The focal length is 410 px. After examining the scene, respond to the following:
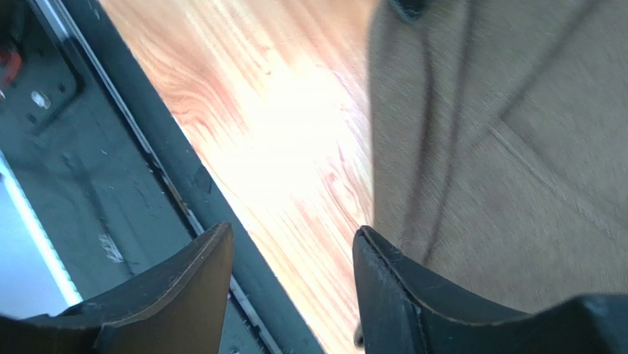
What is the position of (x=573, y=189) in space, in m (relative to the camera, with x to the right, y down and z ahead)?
(0.151, 0.007, 0.242)

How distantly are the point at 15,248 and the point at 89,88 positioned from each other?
0.160m

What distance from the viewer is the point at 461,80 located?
0.847 feet

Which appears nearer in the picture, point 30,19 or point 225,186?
point 225,186

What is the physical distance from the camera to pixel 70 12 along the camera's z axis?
1.121 ft

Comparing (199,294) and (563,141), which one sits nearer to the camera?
(199,294)

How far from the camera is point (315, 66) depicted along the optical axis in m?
0.282

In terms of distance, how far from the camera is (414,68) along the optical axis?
26.5cm

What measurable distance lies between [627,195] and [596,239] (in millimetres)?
29

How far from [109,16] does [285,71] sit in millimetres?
163

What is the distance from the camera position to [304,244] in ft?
0.925

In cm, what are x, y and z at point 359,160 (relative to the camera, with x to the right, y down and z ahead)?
(3.0, -1.1, 27.3)

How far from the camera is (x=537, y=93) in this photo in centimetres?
24.8

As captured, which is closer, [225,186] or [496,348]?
[496,348]

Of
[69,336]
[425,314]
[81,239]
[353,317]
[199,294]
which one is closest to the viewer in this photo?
[69,336]

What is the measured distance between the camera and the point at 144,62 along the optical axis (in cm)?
31.6

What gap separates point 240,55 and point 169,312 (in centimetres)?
24.9

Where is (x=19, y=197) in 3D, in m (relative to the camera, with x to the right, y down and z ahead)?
(-0.262, 0.018, 0.342)

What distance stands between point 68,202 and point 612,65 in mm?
396

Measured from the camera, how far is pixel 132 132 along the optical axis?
32.6 cm

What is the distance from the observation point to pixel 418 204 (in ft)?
0.864

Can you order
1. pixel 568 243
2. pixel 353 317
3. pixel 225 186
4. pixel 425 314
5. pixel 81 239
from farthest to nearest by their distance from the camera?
1. pixel 81 239
2. pixel 225 186
3. pixel 353 317
4. pixel 568 243
5. pixel 425 314

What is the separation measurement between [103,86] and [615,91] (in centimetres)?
36.2
